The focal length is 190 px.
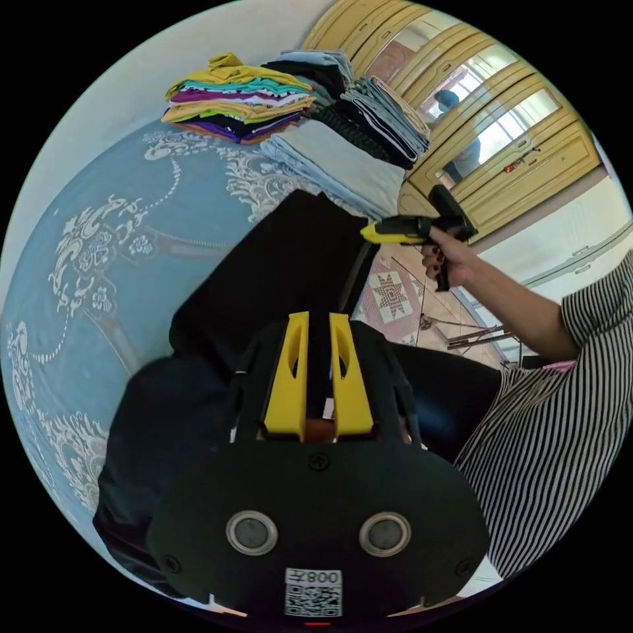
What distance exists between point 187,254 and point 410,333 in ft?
4.129

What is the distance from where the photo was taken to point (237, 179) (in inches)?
12.05

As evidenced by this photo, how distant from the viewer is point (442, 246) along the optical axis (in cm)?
24.3

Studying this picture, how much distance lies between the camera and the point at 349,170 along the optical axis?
1.289 ft

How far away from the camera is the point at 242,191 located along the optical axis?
11.99 inches

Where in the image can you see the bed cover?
[119,217]

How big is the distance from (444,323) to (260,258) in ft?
5.346

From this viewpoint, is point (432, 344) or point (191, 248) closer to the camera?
point (191, 248)

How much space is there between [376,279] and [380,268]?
4.25 inches

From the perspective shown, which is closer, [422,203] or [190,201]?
[190,201]

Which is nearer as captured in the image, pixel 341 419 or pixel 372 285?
pixel 341 419

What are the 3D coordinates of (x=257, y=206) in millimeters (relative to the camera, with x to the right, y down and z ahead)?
(-121, -224, 309)

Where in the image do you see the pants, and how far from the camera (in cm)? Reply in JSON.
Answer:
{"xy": [283, 264], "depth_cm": 28.6}

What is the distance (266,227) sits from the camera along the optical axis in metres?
0.296

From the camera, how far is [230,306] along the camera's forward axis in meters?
0.237

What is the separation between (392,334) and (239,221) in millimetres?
1032

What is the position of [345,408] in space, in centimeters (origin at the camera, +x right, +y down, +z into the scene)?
(1.0, 3.4, 6.8)

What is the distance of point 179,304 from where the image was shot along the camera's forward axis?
22.2 centimetres

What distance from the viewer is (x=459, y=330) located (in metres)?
1.505
